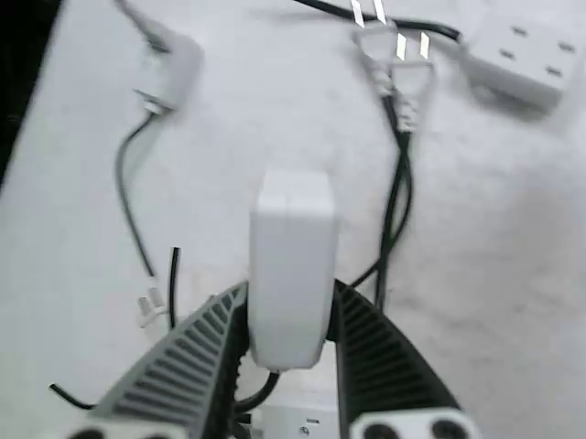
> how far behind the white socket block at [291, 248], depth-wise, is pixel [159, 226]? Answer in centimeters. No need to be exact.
around 19 centimeters
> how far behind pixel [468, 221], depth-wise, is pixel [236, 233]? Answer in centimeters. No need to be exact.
around 5 centimeters
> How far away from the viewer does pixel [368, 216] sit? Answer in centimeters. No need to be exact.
around 24 centimeters
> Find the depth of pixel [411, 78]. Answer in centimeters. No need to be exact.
around 22 centimeters
